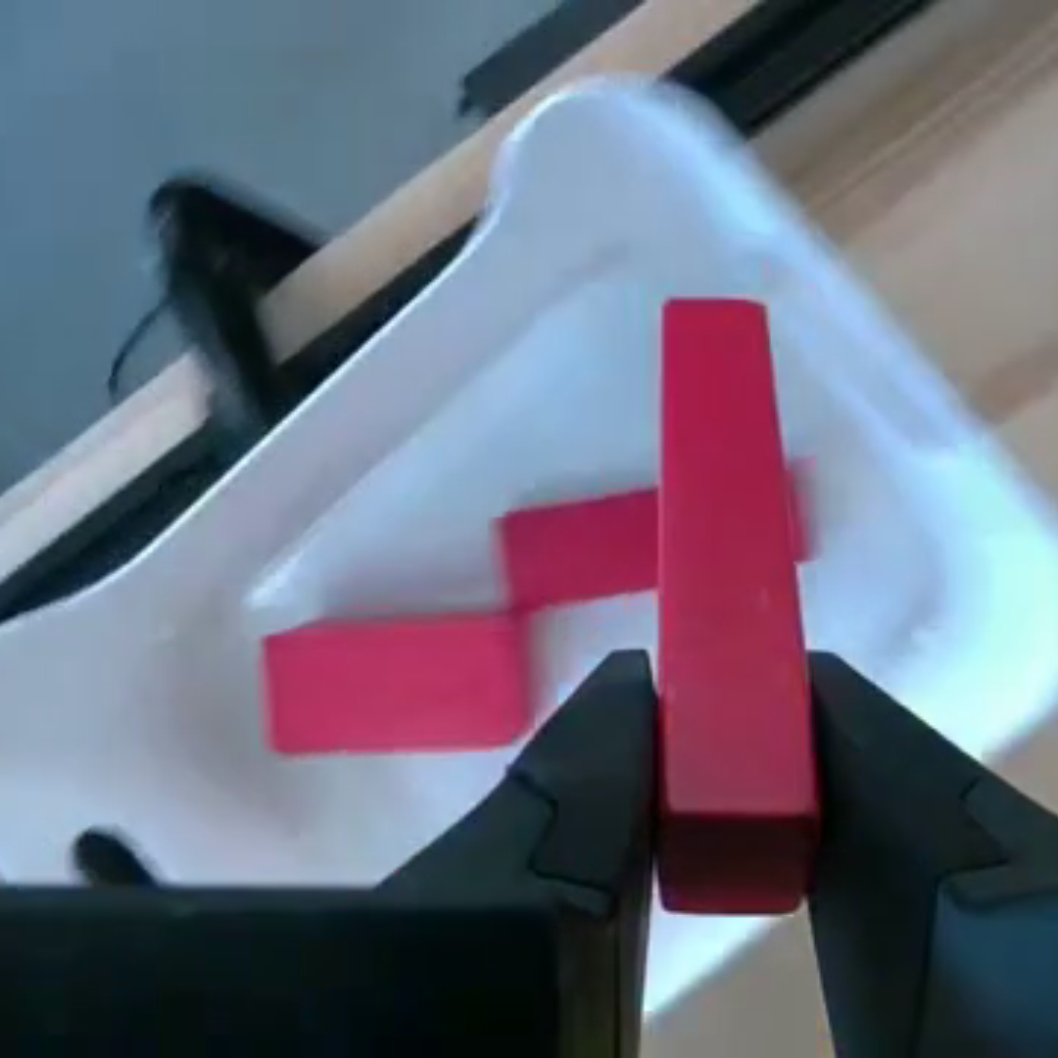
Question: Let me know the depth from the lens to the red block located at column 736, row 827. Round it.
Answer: Looks like 8 cm.

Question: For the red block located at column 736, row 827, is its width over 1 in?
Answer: no

